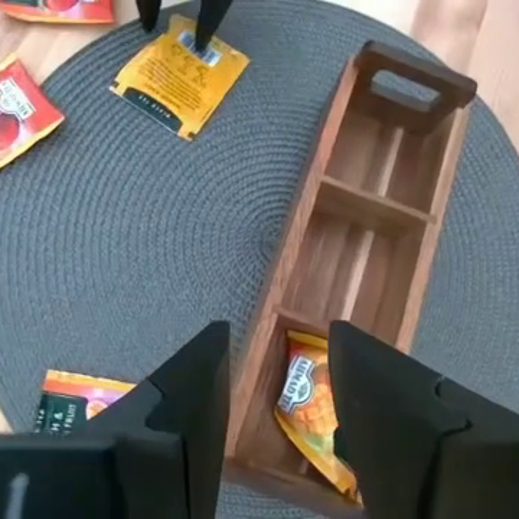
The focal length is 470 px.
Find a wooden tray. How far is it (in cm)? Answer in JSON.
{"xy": [352, 267], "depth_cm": 28.8}
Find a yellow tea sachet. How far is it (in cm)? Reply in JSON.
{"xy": [175, 80], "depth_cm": 31.1}
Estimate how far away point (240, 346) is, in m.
0.28
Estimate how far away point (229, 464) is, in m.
0.21
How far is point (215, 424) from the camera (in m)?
0.08
